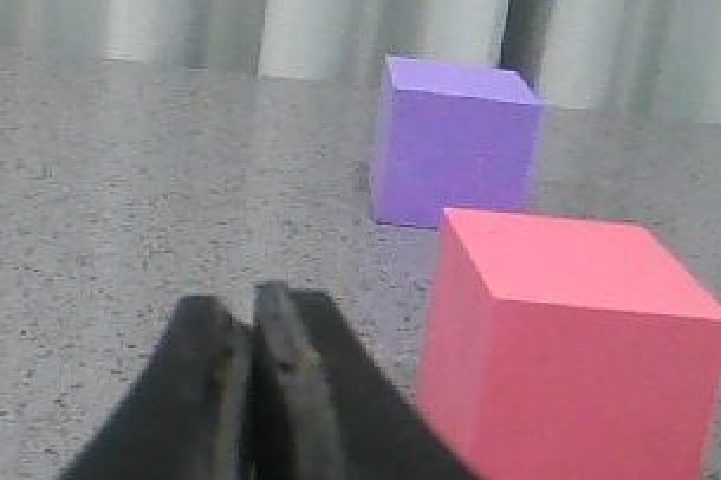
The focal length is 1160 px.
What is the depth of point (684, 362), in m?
0.287
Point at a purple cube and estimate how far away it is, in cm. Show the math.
Location: (459, 124)
Edges: (377, 137), (530, 156)
Apparent span = sqrt((530 - 377)**2 + (156 - 137)**2) = 154 px
Physical span ~ 6.3 cm
Depth = focal length * physical span / apparent span = 1160 * 6.3 / 154 = 47.5 cm
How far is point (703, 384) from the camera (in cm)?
28.9
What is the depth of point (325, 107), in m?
0.664
